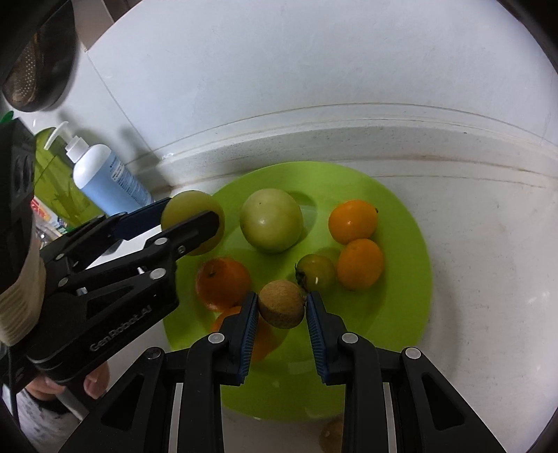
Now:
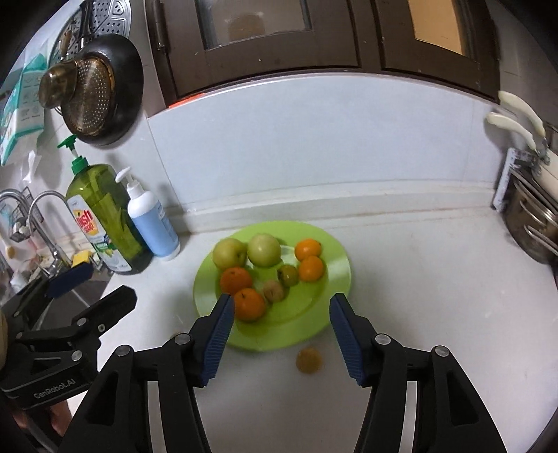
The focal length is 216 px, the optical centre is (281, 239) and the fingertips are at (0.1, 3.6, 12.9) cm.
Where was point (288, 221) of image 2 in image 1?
[316, 162]
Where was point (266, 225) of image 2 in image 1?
[279, 170]
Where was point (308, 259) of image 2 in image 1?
[353, 243]
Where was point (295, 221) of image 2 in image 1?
[327, 162]
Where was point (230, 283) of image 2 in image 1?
[210, 289]
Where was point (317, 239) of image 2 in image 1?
[369, 201]
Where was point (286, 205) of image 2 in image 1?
[310, 135]
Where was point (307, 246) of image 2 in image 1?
[350, 217]
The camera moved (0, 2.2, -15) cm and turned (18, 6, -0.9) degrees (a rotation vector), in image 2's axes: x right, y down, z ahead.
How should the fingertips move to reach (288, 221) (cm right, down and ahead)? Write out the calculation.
Match in image 1: (316, 162)
Lens distortion: too large to triangulate
Estimated depth: about 36.6 cm
Right of the camera = (x - centre x) * depth / focal length = (288 - 281) * 36.6 / 216 = 1.2 cm
Down from the camera = (y - centre y) * depth / focal length = (221 - 239) * 36.6 / 216 = -3.1 cm
From the fingertips = (right, down, depth) - fingertips = (1.2, -3.1, 36.6) - (0.1, 3.6, 12.9) = (1.1, -6.7, 23.7) cm
If I closed now, would that point be between the fingertips? no
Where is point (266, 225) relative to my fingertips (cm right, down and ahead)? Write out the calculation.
Match in image 1: (279, 170)
Lens distortion: too large to triangulate
Estimated depth: about 37.0 cm
Right of the camera: about -2.7 cm
Down from the camera: about -2.3 cm
From the fingertips = (right, down, depth) - fingertips = (-2.7, -2.3, 37.0) - (0.1, 3.6, 12.9) = (-2.8, -5.9, 24.1) cm
If I closed now, would that point be between the fingertips? no
